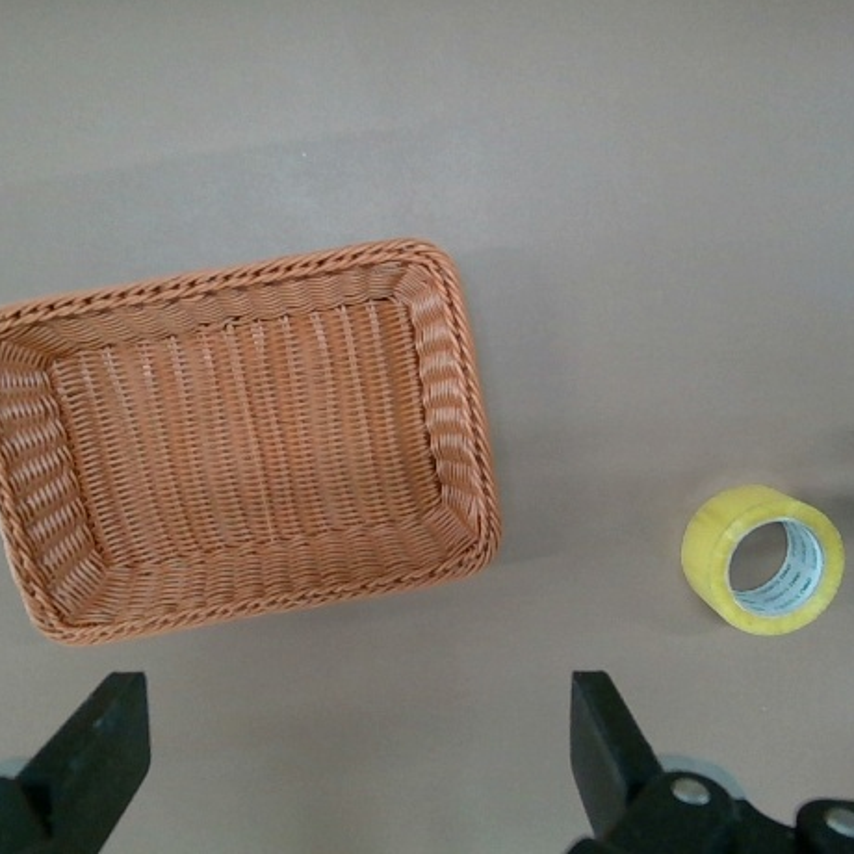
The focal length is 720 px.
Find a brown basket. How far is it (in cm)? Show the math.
Location: (245, 440)
Edges: (201, 273), (259, 613)
Apparent size = √((259 − 201)² + (613 − 273)²) = 345 px
Real size ≈ 23.9 cm
Distance from the camera = focal length × real size / apparent size = 720 × 23.9 / 345 = 49.9 cm
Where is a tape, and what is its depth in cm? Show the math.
Location: (802, 585)
Edges: (688, 524), (833, 596)
Apparent size = √((833 − 688)² + (596 − 524)²) = 162 px
Real size ≈ 12.0 cm
Distance from the camera = focal length × real size / apparent size = 720 × 12.0 / 162 = 53.3 cm
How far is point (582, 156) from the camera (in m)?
0.54
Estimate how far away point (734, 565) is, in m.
0.60
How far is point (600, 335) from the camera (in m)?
0.56
